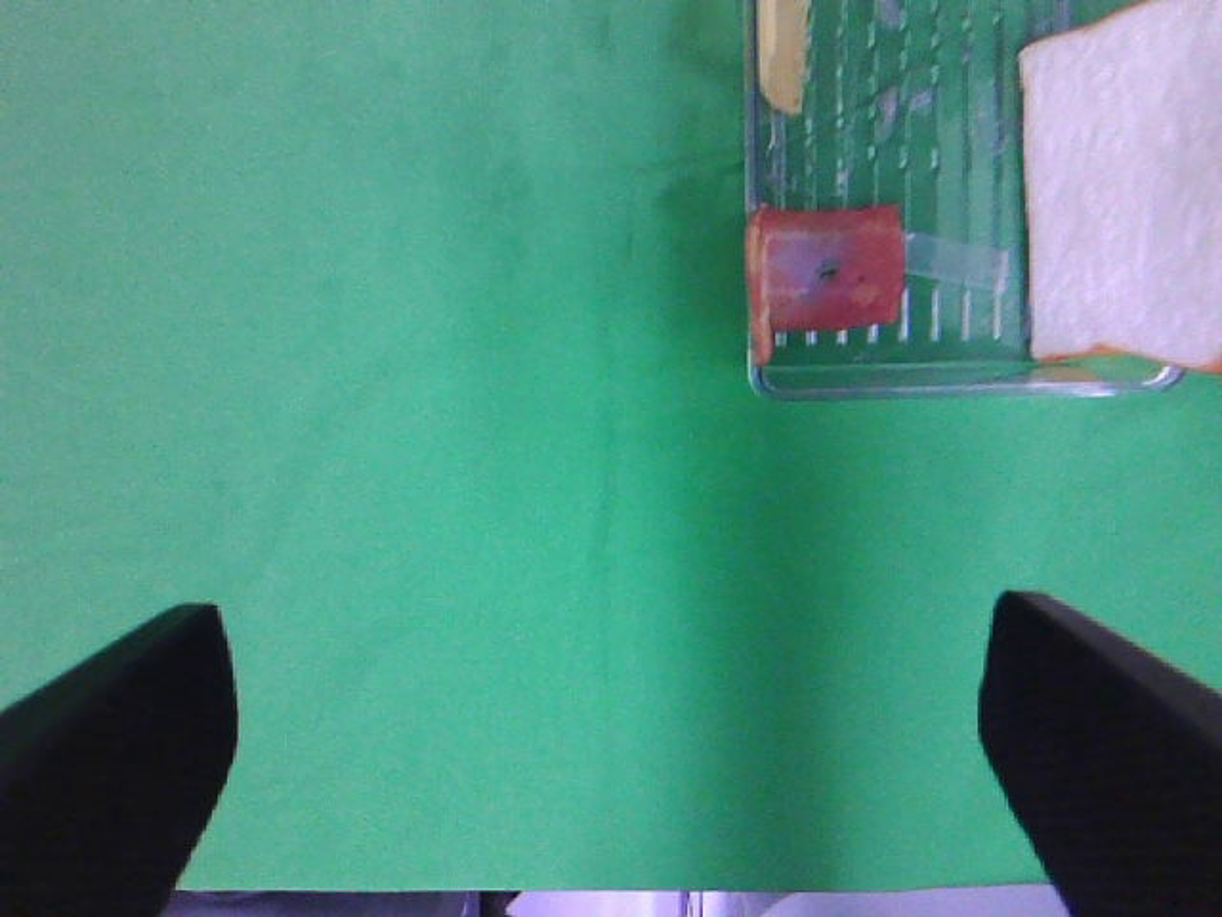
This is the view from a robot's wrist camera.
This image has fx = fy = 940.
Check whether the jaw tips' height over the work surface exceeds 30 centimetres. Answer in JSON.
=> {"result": false}
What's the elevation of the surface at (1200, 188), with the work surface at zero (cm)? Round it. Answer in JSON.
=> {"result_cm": 9}
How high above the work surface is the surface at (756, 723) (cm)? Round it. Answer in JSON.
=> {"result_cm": 0}
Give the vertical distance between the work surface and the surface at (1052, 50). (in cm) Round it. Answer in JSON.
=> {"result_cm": 2}
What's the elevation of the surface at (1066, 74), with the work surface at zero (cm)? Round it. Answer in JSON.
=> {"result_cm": 3}
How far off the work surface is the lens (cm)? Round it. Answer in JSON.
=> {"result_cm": 35}
